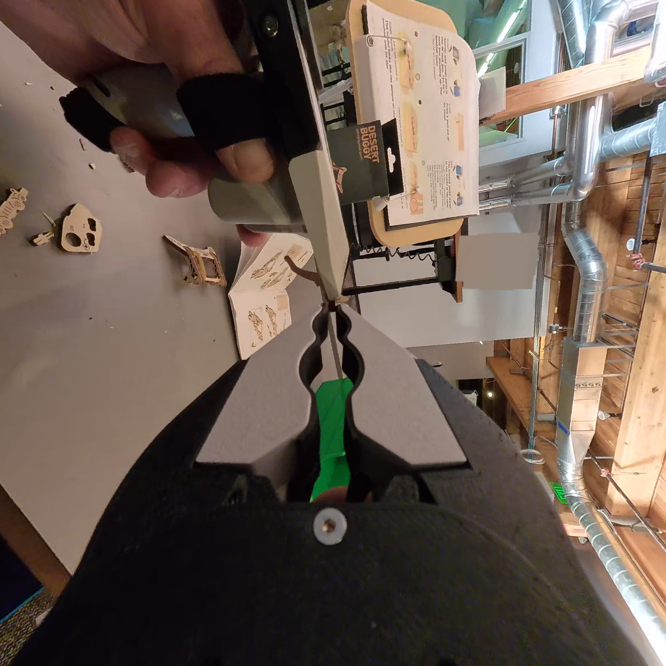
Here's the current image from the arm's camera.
- Please report the distance between the lens and the surface at column 218, row 397. Reply in plain English.
- 0.080 m or so.
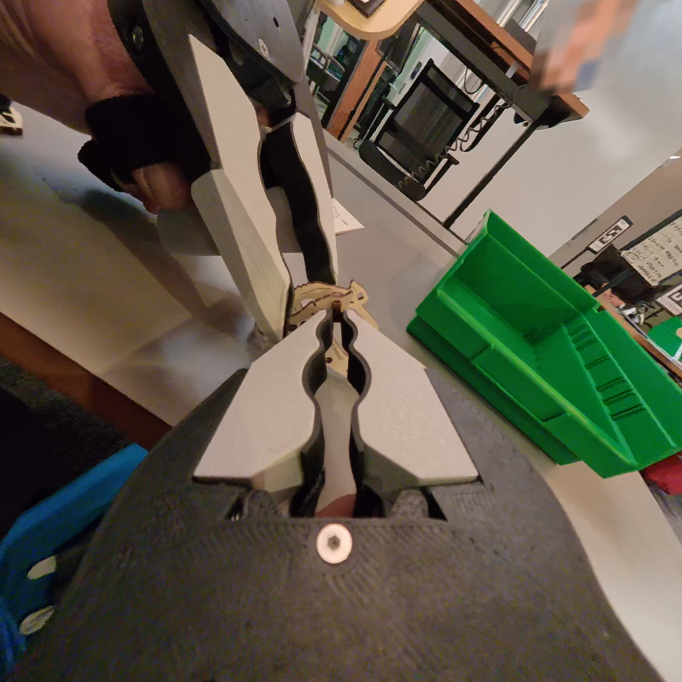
- Please report the distance between the lens and the surface at column 365, row 238. Reply in plain English.
- 0.376 m or so.
